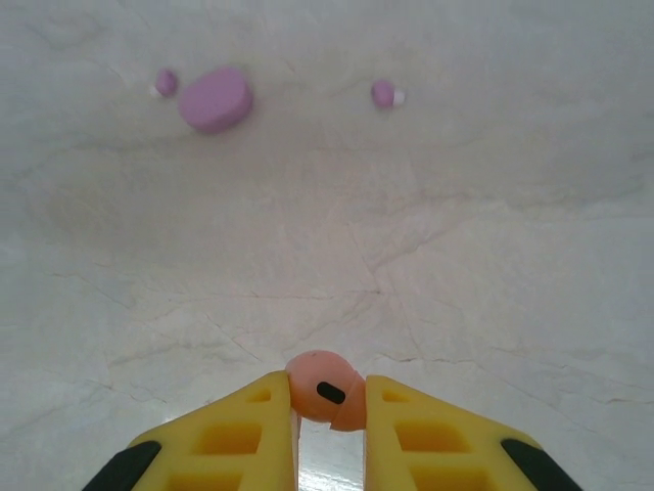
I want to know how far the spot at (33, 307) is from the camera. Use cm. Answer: That's 35.5 centimeters.
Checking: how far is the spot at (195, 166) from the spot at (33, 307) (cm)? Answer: They're about 19.4 centimeters apart.
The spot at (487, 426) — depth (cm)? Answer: Looks like 6.7 centimeters.
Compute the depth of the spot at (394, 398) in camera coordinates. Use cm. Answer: That's 8.0 centimeters.
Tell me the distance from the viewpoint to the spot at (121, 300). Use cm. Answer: Maybe 34.2 centimeters.
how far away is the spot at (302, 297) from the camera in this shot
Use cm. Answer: 31.5 centimeters, roughly.
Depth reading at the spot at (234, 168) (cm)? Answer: About 33.8 centimeters.
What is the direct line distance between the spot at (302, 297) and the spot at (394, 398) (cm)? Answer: Close to 23.7 centimeters.
